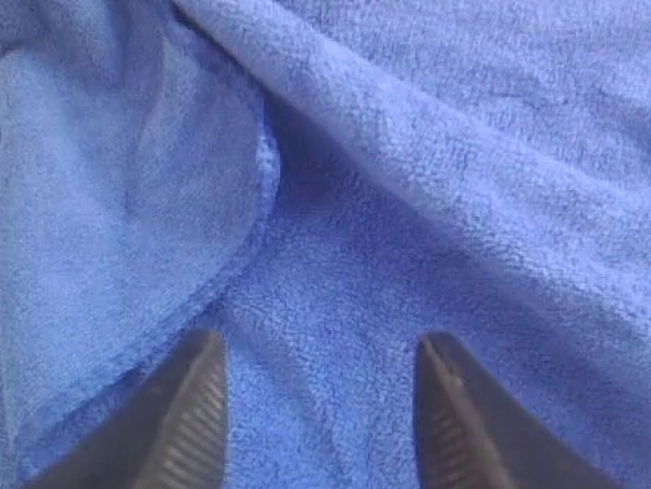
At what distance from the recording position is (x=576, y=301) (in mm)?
154

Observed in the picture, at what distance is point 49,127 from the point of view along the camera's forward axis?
0.188m

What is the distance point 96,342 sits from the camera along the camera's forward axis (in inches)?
6.82

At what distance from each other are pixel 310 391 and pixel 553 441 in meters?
0.093

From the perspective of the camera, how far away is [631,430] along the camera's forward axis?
0.543ft

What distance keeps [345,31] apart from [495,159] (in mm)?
57

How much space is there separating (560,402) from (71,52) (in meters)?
0.149

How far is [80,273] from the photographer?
180 mm

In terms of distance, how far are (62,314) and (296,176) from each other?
0.215ft

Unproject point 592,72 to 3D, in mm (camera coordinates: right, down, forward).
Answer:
(66, -42, 178)

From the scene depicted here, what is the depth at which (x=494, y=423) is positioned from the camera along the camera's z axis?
89 millimetres

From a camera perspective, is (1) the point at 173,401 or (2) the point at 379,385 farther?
(2) the point at 379,385

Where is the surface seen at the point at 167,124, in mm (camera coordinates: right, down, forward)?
(-41, -31, 184)

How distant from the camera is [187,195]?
0.182m

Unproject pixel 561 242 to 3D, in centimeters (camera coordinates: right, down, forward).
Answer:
(5.2, -0.1, 16.2)

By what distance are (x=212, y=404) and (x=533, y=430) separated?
0.146 feet

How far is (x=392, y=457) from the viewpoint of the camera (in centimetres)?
17.1

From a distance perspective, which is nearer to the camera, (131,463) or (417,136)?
(131,463)

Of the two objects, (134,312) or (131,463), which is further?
(134,312)

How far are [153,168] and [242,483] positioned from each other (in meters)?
0.079

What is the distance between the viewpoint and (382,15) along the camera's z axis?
0.618ft
